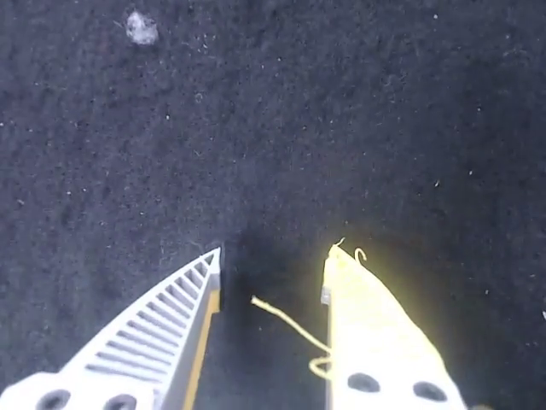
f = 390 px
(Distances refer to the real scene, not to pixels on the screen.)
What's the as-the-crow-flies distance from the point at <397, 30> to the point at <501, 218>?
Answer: Approximately 7.9 cm.
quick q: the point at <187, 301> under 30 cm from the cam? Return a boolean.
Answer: True
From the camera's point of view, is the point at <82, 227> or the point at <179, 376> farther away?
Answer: The point at <82, 227>.
